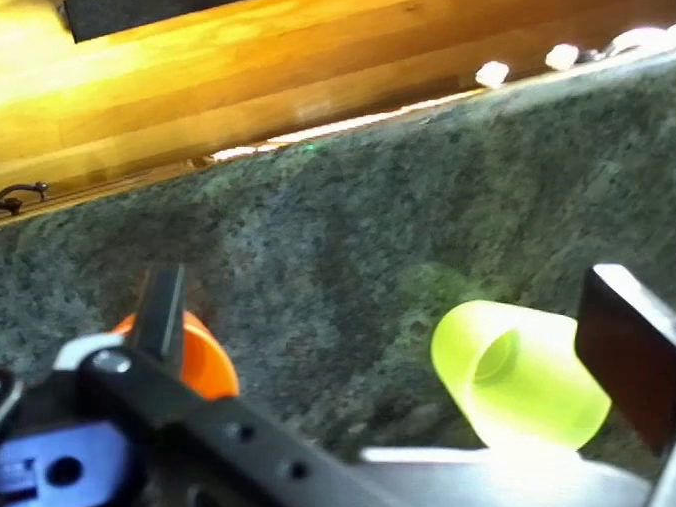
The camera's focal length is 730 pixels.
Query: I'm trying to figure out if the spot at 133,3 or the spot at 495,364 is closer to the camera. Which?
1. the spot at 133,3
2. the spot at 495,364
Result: 2. the spot at 495,364
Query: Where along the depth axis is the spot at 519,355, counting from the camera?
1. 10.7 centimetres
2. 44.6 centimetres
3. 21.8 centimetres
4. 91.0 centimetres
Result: 2. 44.6 centimetres
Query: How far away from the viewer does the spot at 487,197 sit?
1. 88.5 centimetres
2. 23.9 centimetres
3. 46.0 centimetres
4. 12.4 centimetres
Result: 3. 46.0 centimetres
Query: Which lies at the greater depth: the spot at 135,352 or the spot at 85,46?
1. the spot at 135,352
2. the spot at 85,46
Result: 2. the spot at 85,46
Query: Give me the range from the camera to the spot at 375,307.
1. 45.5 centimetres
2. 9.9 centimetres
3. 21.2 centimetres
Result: 1. 45.5 centimetres
